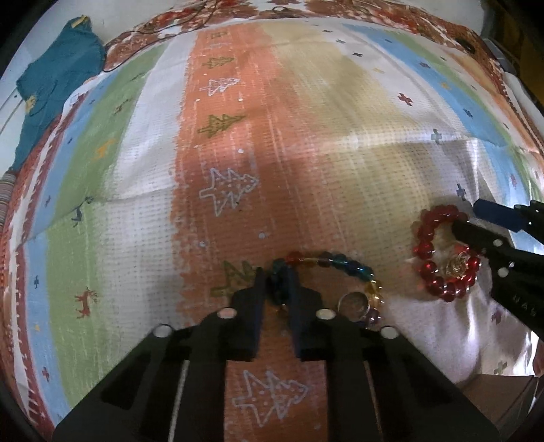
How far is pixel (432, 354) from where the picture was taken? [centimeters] About 8.9 centimeters
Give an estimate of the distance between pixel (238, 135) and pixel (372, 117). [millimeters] About 116 millimeters
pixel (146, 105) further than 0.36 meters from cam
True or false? False
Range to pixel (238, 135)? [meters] About 0.152 meters
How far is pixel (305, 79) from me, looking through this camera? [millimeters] About 178 millimeters
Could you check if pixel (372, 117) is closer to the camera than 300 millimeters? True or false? True
